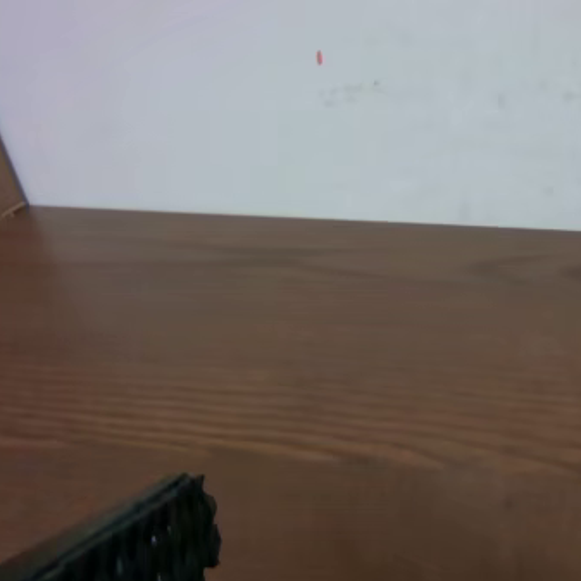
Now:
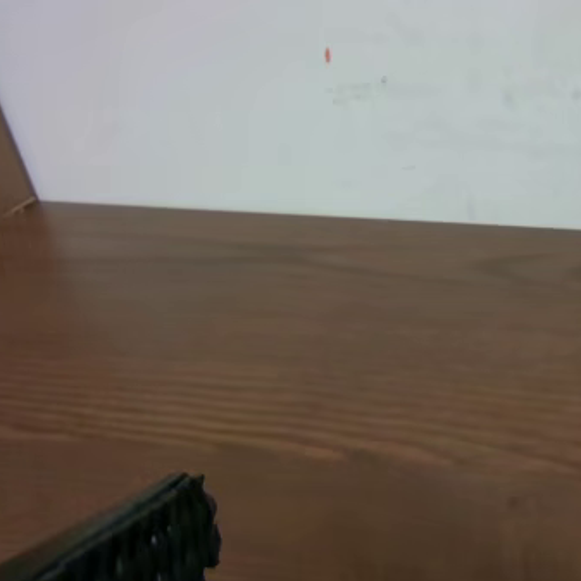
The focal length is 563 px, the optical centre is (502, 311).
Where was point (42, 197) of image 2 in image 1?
[32, 201]
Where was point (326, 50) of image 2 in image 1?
[318, 52]
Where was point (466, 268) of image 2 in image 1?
[460, 269]
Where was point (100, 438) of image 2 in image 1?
[93, 444]
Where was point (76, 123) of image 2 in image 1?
[67, 126]
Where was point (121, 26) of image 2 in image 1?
[112, 29]
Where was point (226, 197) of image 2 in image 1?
[219, 200]
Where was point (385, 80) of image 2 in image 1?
[377, 81]
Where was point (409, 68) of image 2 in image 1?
[402, 69]
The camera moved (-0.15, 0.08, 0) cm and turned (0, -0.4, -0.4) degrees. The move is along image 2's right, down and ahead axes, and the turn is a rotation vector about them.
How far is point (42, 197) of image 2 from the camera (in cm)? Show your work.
Same point in image 1: (32, 201)
Lens distortion: too large to triangulate
Depth by eye ≈ 61.0 cm
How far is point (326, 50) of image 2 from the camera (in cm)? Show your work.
Same point in image 1: (318, 52)
Lens distortion: small
Without the rotation = (318, 52) rotated by (0, 0.4, 0.4) degrees = (324, 51)
Parallax in x = 324 - 326 = -2 px, too small to triangulate
Depth by eye ≈ 52.6 cm
